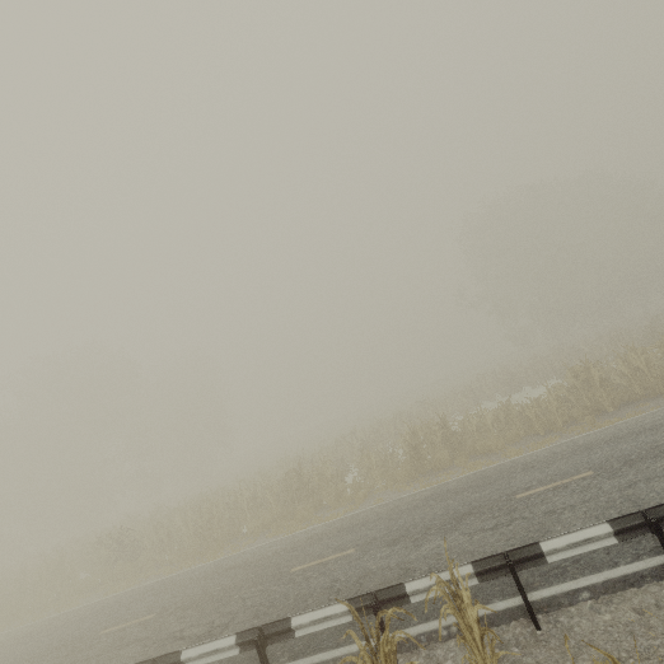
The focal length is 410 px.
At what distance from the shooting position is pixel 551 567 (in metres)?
6.86

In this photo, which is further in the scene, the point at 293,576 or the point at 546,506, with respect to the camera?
the point at 293,576

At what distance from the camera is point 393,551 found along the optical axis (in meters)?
9.47

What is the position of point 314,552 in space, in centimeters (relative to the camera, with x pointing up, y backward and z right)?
(-597, -1128, -50)

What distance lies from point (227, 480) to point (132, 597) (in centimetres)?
2673

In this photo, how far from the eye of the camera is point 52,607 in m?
17.5

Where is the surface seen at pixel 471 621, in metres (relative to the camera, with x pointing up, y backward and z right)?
(-3.35, -4.94, 1.60)

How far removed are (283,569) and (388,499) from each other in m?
4.95

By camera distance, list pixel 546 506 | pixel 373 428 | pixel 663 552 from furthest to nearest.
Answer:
pixel 373 428, pixel 546 506, pixel 663 552

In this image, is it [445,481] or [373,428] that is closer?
[445,481]

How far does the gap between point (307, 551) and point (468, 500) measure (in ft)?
15.2

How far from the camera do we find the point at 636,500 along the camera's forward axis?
7808mm

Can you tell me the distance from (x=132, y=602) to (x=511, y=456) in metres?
13.1

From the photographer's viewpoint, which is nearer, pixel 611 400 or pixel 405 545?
pixel 405 545

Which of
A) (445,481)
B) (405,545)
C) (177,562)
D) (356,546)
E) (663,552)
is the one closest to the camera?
(663,552)

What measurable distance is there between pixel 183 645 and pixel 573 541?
8.06m

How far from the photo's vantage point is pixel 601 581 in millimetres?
6188

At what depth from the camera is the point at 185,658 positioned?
696 centimetres

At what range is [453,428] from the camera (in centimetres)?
2708

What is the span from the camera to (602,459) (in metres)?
10.2

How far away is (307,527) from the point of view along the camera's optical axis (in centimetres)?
1462
